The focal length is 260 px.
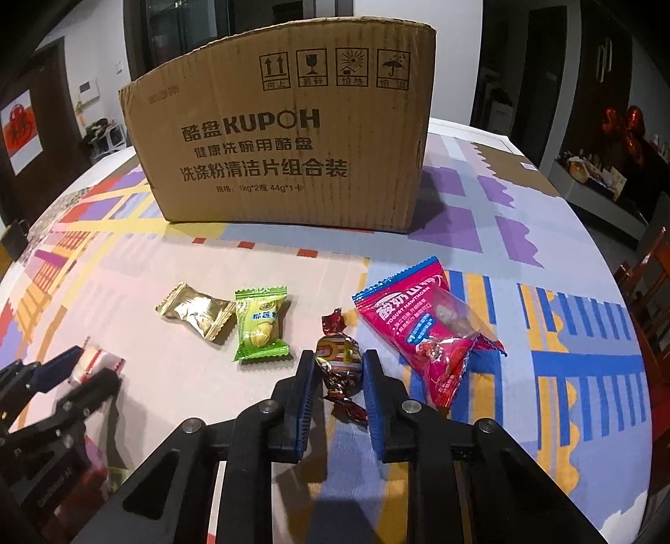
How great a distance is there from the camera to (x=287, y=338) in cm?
13.8

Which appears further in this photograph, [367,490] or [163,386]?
[163,386]

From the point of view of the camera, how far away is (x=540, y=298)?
0.489 feet

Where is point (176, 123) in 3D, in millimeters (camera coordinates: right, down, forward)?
(-115, -117, 128)

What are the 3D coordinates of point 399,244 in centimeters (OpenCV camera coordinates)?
(4.4, -3.2, 18.4)

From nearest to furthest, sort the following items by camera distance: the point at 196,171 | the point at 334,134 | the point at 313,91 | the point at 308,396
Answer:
the point at 308,396 → the point at 313,91 → the point at 334,134 → the point at 196,171

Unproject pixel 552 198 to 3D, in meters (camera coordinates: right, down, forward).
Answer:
(0.292, -0.123, 0.248)

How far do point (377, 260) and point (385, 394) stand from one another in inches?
4.20

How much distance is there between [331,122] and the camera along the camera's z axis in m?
0.126

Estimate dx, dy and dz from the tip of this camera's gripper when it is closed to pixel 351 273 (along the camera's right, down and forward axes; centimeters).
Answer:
(0.7, -4.6, 3.8)

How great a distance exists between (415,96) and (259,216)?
0.145 metres

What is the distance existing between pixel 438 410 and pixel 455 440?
0.051 metres

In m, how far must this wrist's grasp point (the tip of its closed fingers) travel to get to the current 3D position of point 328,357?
0.016

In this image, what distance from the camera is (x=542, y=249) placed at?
182mm

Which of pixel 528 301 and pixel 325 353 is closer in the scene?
pixel 325 353

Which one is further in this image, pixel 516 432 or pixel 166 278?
pixel 166 278

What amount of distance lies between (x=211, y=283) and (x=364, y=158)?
0.431ft

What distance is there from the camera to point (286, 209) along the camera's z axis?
18.6 cm

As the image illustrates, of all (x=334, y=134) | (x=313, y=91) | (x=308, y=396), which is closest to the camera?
(x=308, y=396)

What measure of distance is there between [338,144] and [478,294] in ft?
0.426

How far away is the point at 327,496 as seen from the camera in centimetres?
8.6

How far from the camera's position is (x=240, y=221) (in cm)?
20.6

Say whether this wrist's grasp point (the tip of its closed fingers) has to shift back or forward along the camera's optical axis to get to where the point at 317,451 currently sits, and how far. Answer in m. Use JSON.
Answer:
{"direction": "back", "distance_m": 0.029}

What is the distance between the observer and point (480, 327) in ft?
0.354

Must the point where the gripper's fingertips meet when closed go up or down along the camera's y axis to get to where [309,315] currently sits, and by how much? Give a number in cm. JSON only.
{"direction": "up", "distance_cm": 2.1}

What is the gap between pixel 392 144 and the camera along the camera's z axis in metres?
0.132

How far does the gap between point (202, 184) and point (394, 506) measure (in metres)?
0.241
